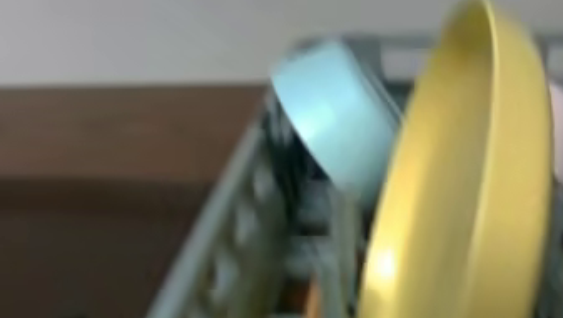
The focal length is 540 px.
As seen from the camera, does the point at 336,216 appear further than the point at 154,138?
No

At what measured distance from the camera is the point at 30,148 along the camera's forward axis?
0.557 m

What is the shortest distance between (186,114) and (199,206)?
18.0 centimetres

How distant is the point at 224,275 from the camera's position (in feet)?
0.860

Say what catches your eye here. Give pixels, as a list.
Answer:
- yellow plate (453,230)

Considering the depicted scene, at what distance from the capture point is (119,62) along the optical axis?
659 mm

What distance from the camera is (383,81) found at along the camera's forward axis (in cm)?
45.0

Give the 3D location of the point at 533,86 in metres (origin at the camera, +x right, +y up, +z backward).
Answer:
(0.059, 0.017, -0.121)

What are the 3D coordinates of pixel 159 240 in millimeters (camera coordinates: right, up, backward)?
(-85, -58, -403)

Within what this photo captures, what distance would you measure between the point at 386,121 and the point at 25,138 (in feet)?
1.351

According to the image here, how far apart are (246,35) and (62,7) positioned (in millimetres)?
208

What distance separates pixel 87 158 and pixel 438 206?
0.375 m

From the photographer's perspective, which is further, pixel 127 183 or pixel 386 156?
pixel 127 183

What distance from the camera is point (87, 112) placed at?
2.029 feet

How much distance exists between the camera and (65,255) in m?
0.402

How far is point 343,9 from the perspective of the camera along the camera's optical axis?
57.0cm

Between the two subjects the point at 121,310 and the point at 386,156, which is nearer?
the point at 386,156

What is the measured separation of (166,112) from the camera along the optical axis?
0.597 metres
